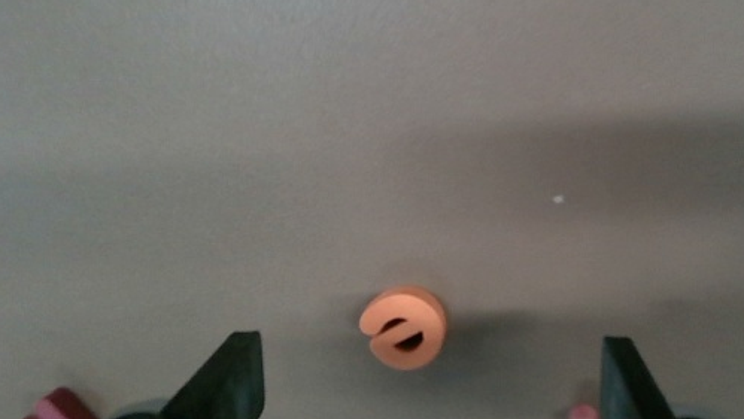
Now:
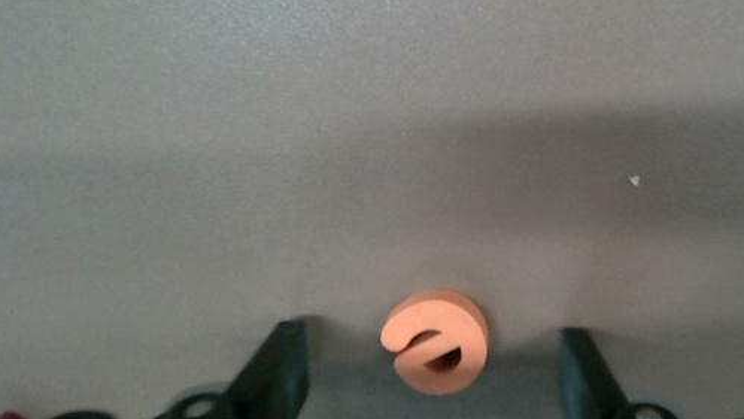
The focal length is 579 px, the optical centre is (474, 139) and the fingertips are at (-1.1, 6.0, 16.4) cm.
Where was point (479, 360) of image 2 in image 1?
[438, 341]
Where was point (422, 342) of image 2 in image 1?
[392, 328]
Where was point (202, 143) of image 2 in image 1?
[196, 148]
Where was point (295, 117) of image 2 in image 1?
[288, 123]
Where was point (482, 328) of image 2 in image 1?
[440, 317]
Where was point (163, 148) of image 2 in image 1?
[159, 152]
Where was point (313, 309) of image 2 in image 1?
[300, 297]
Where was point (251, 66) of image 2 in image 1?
[246, 71]
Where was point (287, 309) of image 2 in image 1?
[273, 298]
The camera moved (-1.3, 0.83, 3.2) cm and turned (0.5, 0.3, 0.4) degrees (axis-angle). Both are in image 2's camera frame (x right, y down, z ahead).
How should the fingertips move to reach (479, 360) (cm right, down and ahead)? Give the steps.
Same point in image 1: (438, 341)
Lens distortion: small
With the camera's turn undone = (438, 341) rotated by (-0.5, -0.3, -0.4) degrees = (436, 347)
Parallax in x = 436 − 479 = -43 px
Pixels from centre = 436 − 474 = -38 px
Depth = (focal length × move right − pixels from centre × move ahead) / parallax = (579 × (-1.3) − (-38) × 3.2) / (-43) = (-752.7 − (-121.6)) / (-43) = -631.1 / (-43) = 14.7 cm
Right of the camera = (x − centre x) × depth / focal length = (479 − 474) × 14.7 / 579 = 0.1 cm
Down from the camera = (y − centre y) × depth / focal length = (360 − 139) × 14.7 / 579 = 5.6 cm
From the fingertips = (right, down, depth) − fingertips = (0.1, 5.6, 14.7) − (-1.1, 6.0, 16.4) = (1.2, -0.4, -1.7) cm
If I closed now, would that point be between the fingertips? yes
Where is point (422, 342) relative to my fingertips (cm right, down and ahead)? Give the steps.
Same point in image 1: (392, 328)
Lens distortion: small
With the camera's turn undone = (392, 328) rotated by (-0.5, -0.3, -0.4) degrees = (390, 334)
Parallax in x = 390 − 422 = -32 px
Pixels from centre = 390 − 474 = -84 px
Depth = (focal length × move right − pixels from centre × move ahead) / parallax = (579 × (-1.3) − (-84) × 3.2) / (-32) = (-752.7 − (-268.8)) / (-32) = -483.9 / (-32) = 15.1 cm
Right of the camera = (x − centre x) × depth / focal length = (422 − 474) × 15.1 / 579 = -1.4 cm
Down from the camera = (y − centre y) × depth / focal length = (342 − 139) × 15.1 / 579 = 5.3 cm
From the fingertips = (right, down, depth) − fingertips = (-1.4, 5.3, 15.1) − (-1.1, 6.0, 16.4) = (-0.3, -0.7, -1.3) cm
If I closed now, would that point be between the fingertips? yes
